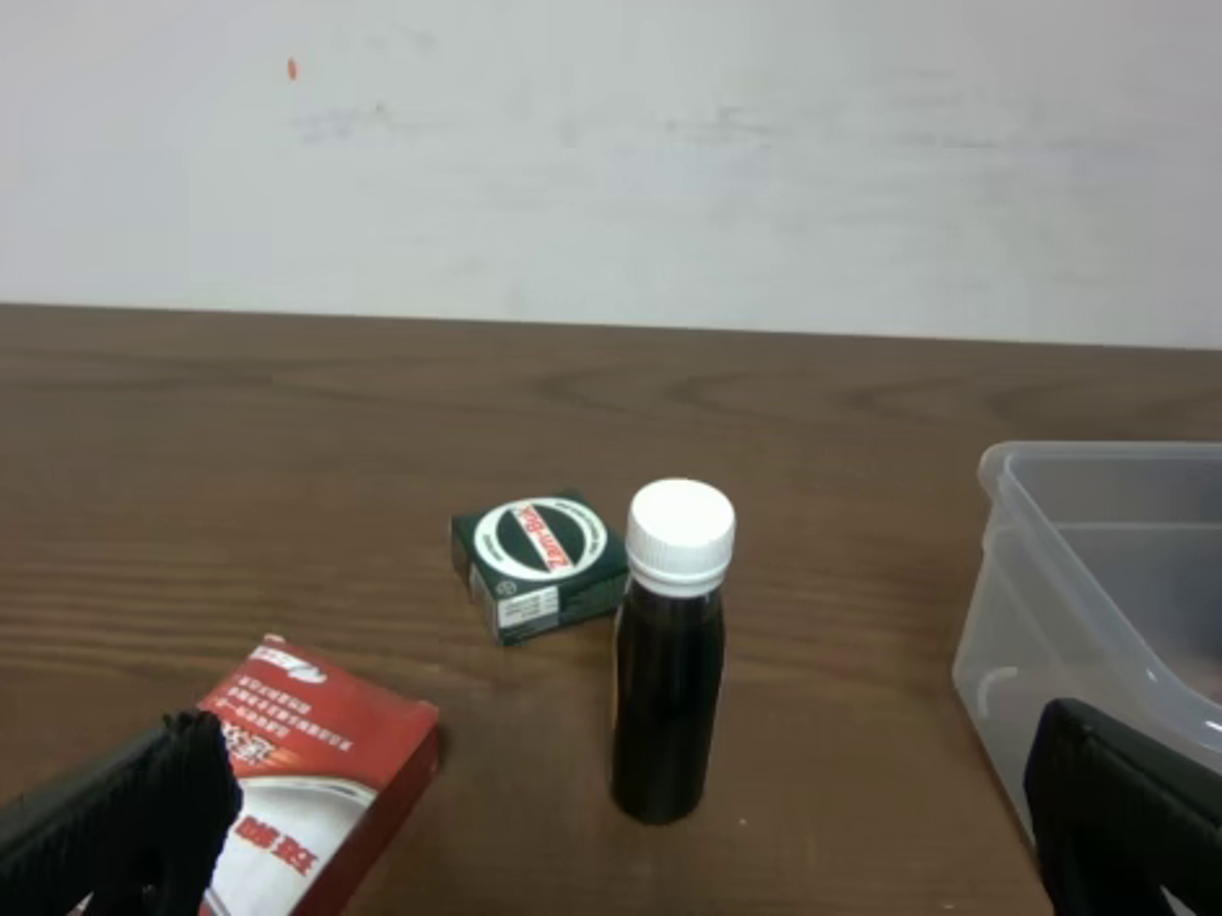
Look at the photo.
The real-world width of the bottle is close to 3cm.
The camera is separated from the small green box by 35cm.
Going straight from the bottle at 683,522 to the small green box at 538,554 covers 13cm.
